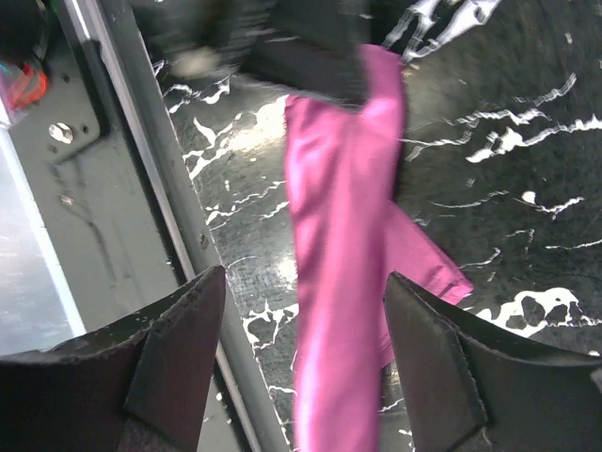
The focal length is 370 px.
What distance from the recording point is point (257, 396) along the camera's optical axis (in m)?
0.280

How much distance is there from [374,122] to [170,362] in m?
0.154

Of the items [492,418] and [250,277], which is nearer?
[492,418]

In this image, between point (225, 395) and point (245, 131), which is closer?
point (245, 131)

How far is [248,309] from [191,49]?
0.182 metres

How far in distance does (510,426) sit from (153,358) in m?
0.072

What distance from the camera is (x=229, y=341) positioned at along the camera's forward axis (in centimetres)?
28.5

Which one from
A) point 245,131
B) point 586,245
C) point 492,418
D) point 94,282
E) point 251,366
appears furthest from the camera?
point 94,282

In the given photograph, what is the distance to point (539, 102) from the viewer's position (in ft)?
0.598

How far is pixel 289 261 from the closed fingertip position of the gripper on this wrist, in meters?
0.097

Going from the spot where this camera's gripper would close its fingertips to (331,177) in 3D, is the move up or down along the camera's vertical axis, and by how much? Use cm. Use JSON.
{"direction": "up", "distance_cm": 4.8}

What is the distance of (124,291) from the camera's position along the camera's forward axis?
298 millimetres

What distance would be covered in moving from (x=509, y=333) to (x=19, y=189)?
38.5 centimetres

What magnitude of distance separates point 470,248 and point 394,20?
13.2 centimetres

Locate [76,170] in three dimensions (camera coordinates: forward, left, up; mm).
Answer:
(295, 184, 48)

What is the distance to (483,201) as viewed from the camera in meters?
0.199

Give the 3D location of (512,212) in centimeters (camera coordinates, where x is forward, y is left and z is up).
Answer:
(19.5, -11.1, 0.9)

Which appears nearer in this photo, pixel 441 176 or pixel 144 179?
pixel 441 176

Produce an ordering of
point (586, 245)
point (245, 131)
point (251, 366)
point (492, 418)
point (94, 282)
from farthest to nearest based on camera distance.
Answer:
1. point (94, 282)
2. point (251, 366)
3. point (245, 131)
4. point (586, 245)
5. point (492, 418)

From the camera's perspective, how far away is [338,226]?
19.7 centimetres

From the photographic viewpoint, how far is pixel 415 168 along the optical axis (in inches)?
8.19

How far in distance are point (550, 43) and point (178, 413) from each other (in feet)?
0.727

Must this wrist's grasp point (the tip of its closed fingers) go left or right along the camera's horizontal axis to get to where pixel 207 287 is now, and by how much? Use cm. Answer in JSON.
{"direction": "left", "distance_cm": 3.1}

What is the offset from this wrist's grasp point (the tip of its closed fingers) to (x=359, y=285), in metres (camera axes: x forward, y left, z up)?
(0.050, -0.031, -0.011)

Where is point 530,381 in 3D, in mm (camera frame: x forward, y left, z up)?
(52, -32, -22)

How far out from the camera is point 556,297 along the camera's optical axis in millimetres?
194

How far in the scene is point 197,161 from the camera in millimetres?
257
